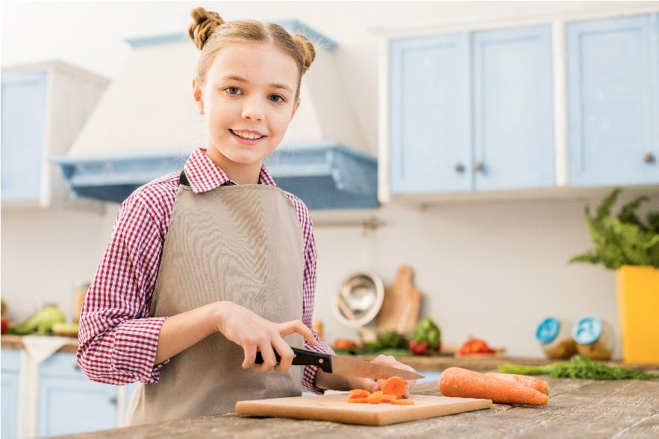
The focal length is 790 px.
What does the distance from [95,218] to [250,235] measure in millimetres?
3353

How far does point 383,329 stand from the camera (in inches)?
146

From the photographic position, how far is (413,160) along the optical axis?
3.38 meters

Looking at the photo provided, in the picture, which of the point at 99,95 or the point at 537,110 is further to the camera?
the point at 99,95

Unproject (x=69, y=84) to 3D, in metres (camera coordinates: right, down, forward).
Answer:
(-1.37, -0.71, 4.18)

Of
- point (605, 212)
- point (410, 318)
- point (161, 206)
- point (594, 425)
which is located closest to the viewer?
point (594, 425)

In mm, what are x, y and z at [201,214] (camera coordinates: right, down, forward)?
(-205, -8, 1264)

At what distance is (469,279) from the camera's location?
12.0ft

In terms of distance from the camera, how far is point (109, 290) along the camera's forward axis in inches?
45.9

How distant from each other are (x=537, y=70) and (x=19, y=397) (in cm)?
275

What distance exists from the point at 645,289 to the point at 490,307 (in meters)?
0.81

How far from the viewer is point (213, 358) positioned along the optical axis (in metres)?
1.21

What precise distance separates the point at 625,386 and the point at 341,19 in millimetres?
2753

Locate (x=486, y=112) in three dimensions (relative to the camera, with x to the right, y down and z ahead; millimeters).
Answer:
(649, -445, 3283)

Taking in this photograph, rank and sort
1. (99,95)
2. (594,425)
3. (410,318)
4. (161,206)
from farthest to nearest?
(99,95)
(410,318)
(161,206)
(594,425)

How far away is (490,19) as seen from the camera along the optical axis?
3279mm

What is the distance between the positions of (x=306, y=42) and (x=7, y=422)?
299cm

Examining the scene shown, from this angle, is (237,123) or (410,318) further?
(410,318)

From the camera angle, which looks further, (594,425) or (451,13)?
(451,13)

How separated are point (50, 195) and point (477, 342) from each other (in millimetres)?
2265

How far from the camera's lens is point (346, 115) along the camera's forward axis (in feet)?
12.4

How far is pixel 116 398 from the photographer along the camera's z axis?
3.46 metres

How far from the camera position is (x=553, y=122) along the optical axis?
3170 mm
